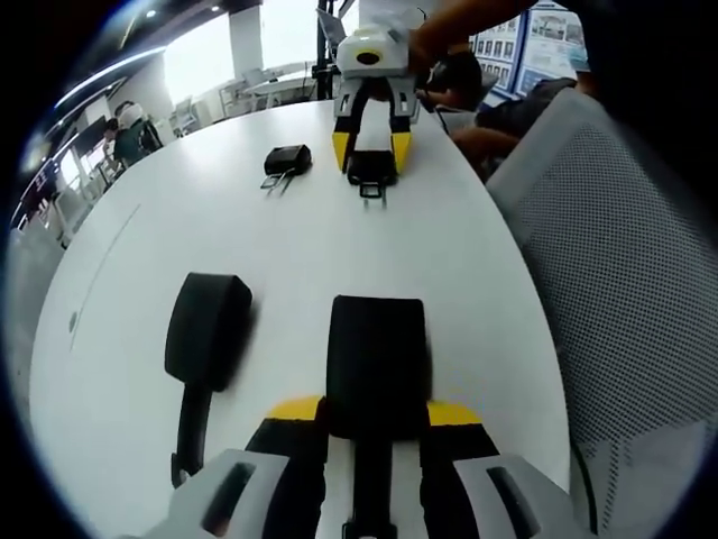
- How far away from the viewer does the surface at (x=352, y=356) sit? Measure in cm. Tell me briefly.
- Around 10.8 centimetres.
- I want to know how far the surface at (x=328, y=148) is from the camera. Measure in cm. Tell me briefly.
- 28.9 centimetres or so.
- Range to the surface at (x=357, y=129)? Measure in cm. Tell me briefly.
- 23.7 centimetres, roughly.
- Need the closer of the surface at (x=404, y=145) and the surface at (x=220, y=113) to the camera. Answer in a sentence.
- The surface at (x=404, y=145) is nearer.
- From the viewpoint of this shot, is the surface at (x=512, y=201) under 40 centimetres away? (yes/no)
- yes
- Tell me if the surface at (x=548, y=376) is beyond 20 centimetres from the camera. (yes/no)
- no
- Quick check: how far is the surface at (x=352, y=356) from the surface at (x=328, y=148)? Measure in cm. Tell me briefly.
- About 29.4 centimetres apart.
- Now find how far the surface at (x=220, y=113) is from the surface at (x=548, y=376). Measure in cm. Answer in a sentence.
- My estimate is 534.8 centimetres.
